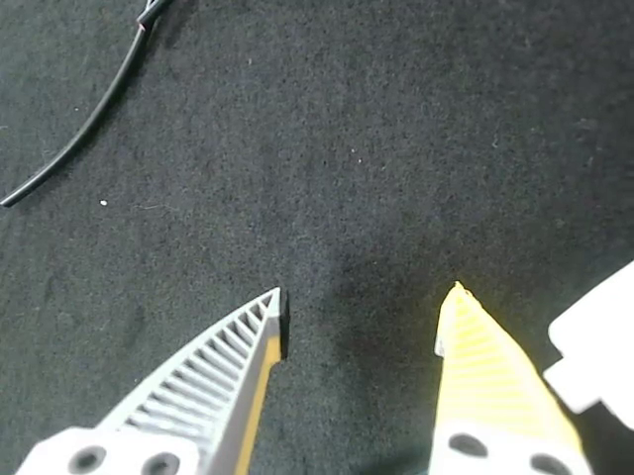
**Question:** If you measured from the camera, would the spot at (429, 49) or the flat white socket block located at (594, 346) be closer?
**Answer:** flat white socket block located at (594, 346)

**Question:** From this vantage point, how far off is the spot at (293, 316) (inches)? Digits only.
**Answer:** 5.7

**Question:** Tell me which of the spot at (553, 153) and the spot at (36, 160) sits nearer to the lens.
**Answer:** spot at (553, 153)

